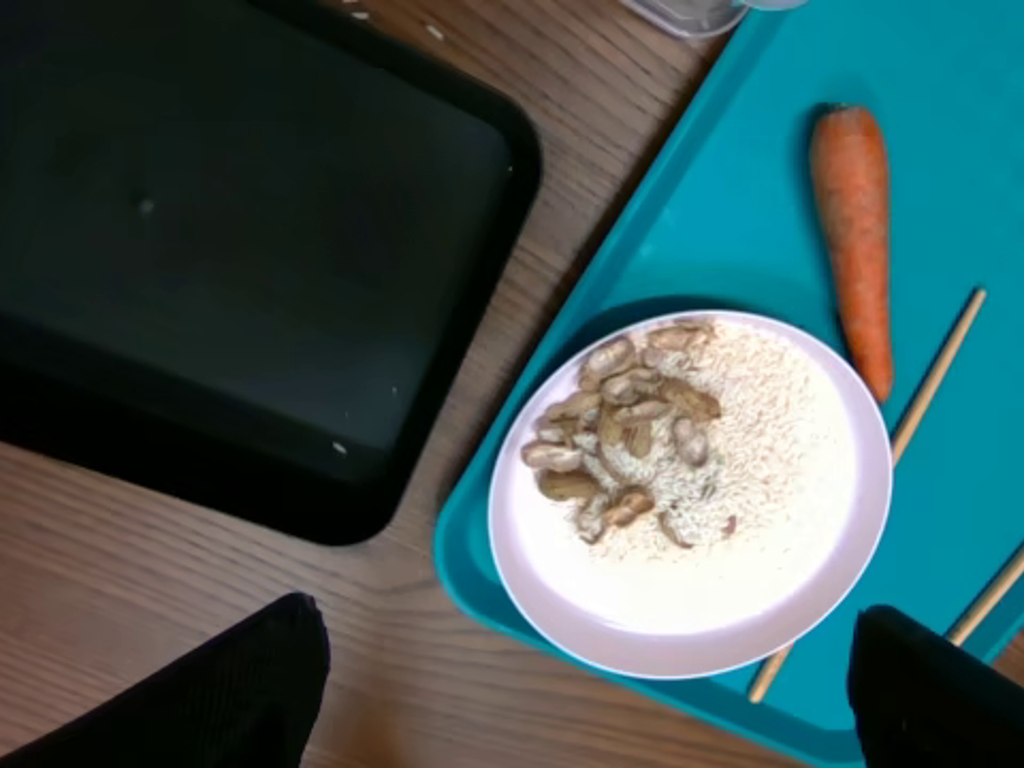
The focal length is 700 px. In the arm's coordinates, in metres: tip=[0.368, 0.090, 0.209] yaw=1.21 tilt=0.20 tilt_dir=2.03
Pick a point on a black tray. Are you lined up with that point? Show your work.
Black tray: pixel (220, 190)
Going straight down, the gripper lands at: (519, 312)
Offset right in the image ≈ -0.114 m
Offset up in the image ≈ 0.050 m
Image right, in the arm's axes = (cos(yaw), sin(yaw)) = (cos(1.21), sin(1.21)) = (0.353, 0.936)
Image up, in the arm's axes = (-sin(yaw), cos(yaw)) = (-0.936, 0.353)
Move = offset right × image right + offset up × image up = -0.114 × (0.353, 0.936) + 0.050 × (-0.936, 0.353) = (-0.087, -0.089) m
Target = tip + move = (0.368, 0.090) + (-0.087, -0.089) = (0.281, 0.001) m
Length of the move = √((-0.087)² + (-0.089)²) = 0.124 m
Lined up (within 0.02 m)? 0.124 ≥ 0.02, so no
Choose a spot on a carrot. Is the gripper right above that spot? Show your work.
Carrot: pixel (848, 137)
Going straight down, the gripper lands at: (519, 312)
Offset right in the image ≈ 0.126 m
Offset up in the image ≈ 0.072 m
Image right, in the arm's axes = (cos(yaw), sin(yaw)) = (cos(1.21), sin(1.21)) = (0.353, 0.936)
Image up, in the arm's axes = (-sin(yaw), cos(yaw)) = (-0.936, 0.353)
Move = offset right × image right + offset up × image up = 0.126 × (0.353, 0.936) + 0.072 × (-0.936, 0.353) = (-0.023, 0.143) m
Target = tip + move = (0.368, 0.090) + (-0.023, 0.143) = (0.345, 0.233) m
Length of the move = √((-0.023)² + 0.143²) = 0.145 m
Lined up (within 0.02 m)? 0.145 ≥ 0.02, so no
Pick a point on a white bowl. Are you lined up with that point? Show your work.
White bowl: pixel (643, 651)
Going straight down, the gripper lands at: (519, 312)
Offset right in the image ≈ 0.057 m
Offset up in the image ≈ -0.168 m
Image right, in the arm's axes = (cos(yaw), sin(yaw)) = (cos(1.21), sin(1.21)) = (0.353, 0.936)
Image up, in the arm's axes = (-sin(yaw), cos(yaw)) = (-0.936, 0.353)
Move = offset right × image right + offset up × image up = 0.057 × (0.353, 0.936) + (-0.168) × (-0.936, 0.353) = (0.177, -0.006) m
Target = tip + move = (0.368, 0.090) + (0.177, -0.006) = (0.545, 0.084) m
Length of the move = √(0.177² + (-0.006)²) = 0.177 m
Lined up (within 0.02 m)? 0.177 ≥ 0.02, so no
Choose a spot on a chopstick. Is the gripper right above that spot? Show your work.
Chopstick: pixel (922, 397)
Going straight down, the gripper lands at: (519, 312)
Offset right in the image ≈ 0.188 m
Offset up in the image ≈ -0.041 m
Image right, in the arm's axes = (cos(yaw), sin(yaw)) = (cos(1.21), sin(1.21)) = (0.353, 0.936)
Image up, in the arm's axes = (-sin(yaw), cos(yaw)) = (-0.936, 0.353)
Move = offset right × image right + offset up × image up = 0.188 × (0.353, 0.936) + (-0.041) × (-0.936, 0.353) = (0.105, 0.161) m
Target = tip + move = (0.368, 0.090) + (0.105, 0.161) = (0.473, 0.251) m
Length of the move = √(0.105² + 0.161²) = 0.192 m
Lined up (within 0.02 m)? 0.192 ≥ 0.02, so no
